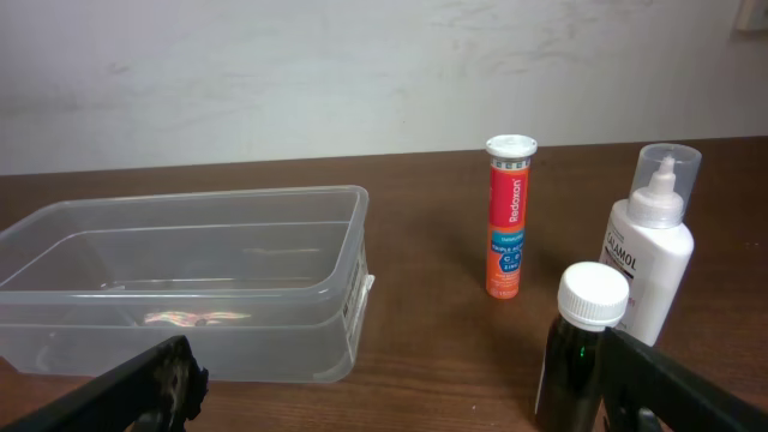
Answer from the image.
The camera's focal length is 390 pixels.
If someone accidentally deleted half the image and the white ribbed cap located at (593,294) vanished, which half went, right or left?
right

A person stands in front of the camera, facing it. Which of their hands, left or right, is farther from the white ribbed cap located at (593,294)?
right

